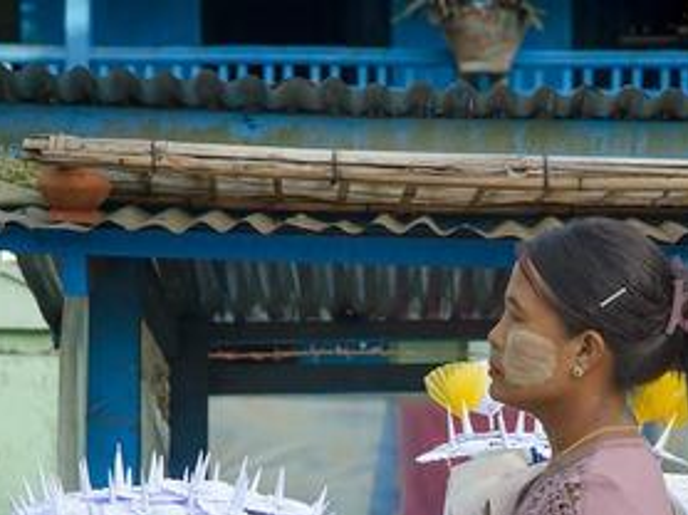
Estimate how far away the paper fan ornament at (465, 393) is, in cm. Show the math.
Opposite edges: (423, 381), (491, 381)
Physical size ~ 14.3 cm
Size in the image = 491 - 423 = 68 px
Focal length ~ 1880 px
Distance from the camera = focal length * physical size / size in the image = 1880 * 14.3 / 68 = 395.4 cm
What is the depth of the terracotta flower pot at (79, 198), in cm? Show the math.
Opposite edges: (39, 189), (112, 189)
Physical size ~ 20.8 cm
Size in the image = 112 - 39 = 73 px
Distance from the camera = focal length * physical size / size in the image = 1880 * 20.8 / 73 = 535.7 cm
